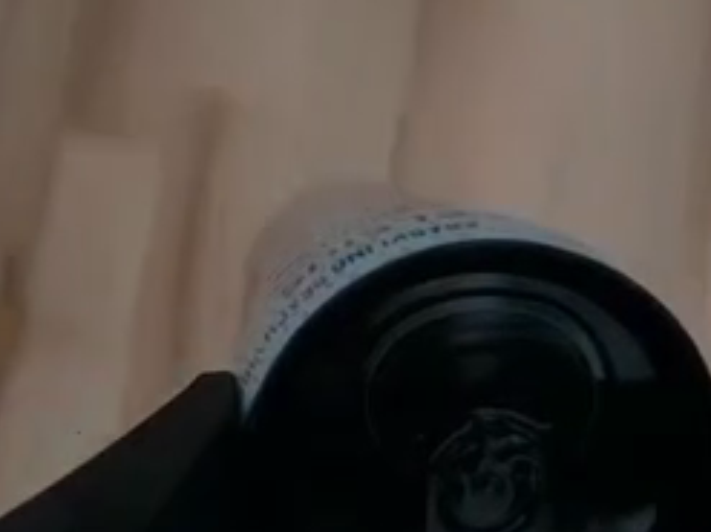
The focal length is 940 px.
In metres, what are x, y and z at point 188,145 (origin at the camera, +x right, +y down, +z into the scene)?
(-0.066, -0.048, 0.377)

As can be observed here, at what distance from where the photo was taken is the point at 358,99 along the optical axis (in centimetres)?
38.2

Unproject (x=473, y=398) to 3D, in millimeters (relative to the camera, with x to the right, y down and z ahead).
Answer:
(11, 13, 89)

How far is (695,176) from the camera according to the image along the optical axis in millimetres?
385

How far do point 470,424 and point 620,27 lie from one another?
33.7 centimetres

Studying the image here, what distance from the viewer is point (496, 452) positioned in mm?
90

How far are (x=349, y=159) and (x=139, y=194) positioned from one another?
0.084 metres

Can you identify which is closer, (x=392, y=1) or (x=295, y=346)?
(x=295, y=346)

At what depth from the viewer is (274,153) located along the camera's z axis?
1.242 feet

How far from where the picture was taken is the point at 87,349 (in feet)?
1.210

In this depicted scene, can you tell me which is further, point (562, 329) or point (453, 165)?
point (453, 165)

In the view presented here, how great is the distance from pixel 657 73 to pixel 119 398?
25.7 cm

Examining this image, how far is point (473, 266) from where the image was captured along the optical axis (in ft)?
0.291

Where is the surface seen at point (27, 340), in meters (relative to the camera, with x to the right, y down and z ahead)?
(-0.126, 0.029, 0.368)

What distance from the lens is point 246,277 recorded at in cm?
37.4

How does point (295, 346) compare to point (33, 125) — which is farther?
point (33, 125)

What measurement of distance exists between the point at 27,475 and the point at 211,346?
8.5 centimetres

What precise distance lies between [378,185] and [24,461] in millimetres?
174

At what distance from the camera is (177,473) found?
7.8 cm

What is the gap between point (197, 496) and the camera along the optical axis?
0.078 meters
